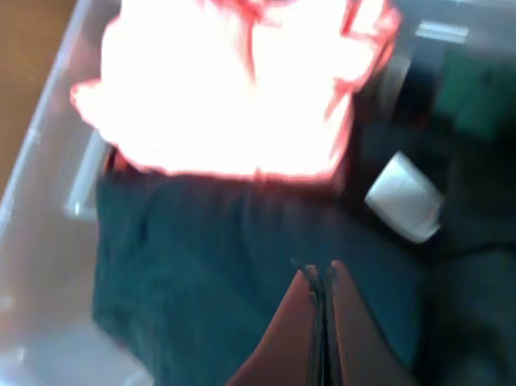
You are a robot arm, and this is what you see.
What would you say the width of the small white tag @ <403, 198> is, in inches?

1.3 in.

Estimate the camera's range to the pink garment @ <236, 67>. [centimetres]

22.6 cm.

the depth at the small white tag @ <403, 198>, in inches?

7.8 in.

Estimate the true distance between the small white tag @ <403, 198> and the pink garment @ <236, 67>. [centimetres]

10.4 cm.

